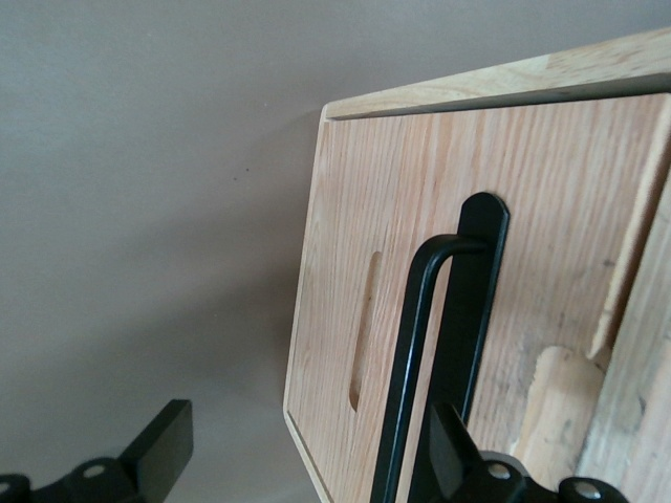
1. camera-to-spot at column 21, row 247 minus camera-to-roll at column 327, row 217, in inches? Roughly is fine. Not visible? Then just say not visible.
not visible
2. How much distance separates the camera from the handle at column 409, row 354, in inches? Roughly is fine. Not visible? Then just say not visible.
8in
